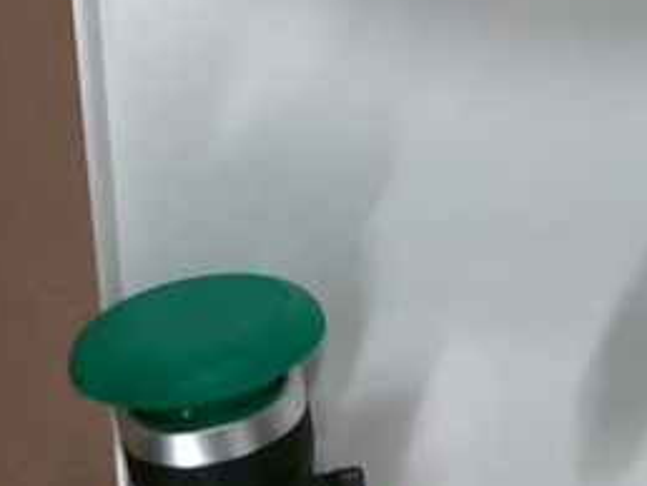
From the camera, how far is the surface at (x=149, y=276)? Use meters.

0.180 meters

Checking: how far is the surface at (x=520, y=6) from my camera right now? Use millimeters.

178 millimeters

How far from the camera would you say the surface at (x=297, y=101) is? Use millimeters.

179 millimeters

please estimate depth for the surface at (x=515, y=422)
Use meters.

0.206 meters

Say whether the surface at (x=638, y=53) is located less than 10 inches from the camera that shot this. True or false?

true

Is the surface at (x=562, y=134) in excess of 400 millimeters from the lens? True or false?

false

